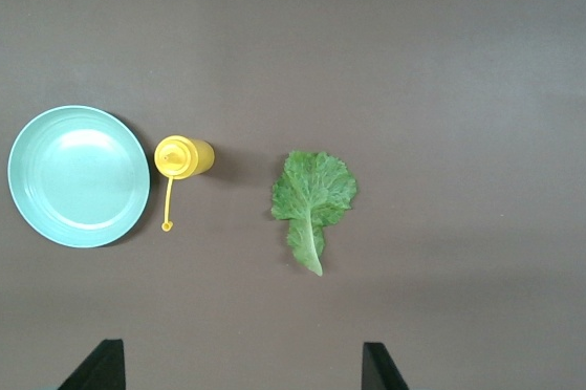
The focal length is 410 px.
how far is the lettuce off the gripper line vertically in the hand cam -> Up: 2.2 cm.
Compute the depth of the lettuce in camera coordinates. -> About 56.7 cm.
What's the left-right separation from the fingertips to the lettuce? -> Right: 6.7 cm.
